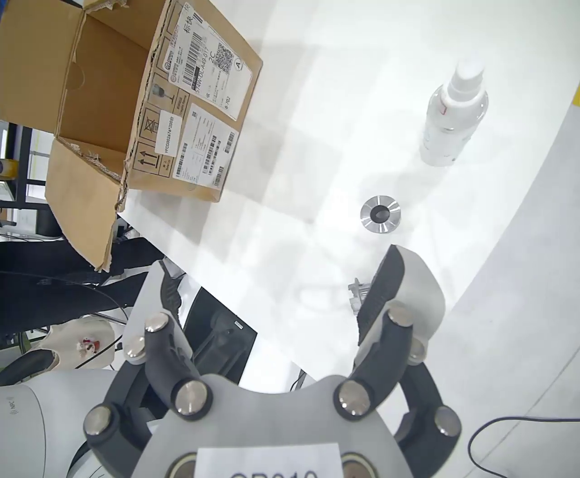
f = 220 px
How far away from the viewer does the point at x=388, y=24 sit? The distance between the lens and the point at x=388, y=24 is 24.6 cm.
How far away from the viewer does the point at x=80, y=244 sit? The distance between the lens and the point at x=80, y=244 is 28.2 cm.
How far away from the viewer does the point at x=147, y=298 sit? The distance between the lens and the point at x=147, y=298 is 9.5 cm.
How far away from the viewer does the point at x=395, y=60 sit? The distance between the lens and the point at x=395, y=60 is 24.5 cm.
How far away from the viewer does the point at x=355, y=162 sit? The distance between the lens and the point at x=355, y=162 is 27.5 cm.
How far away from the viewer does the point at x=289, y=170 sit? The distance between the lens and the point at x=289, y=170 is 32.1 cm.
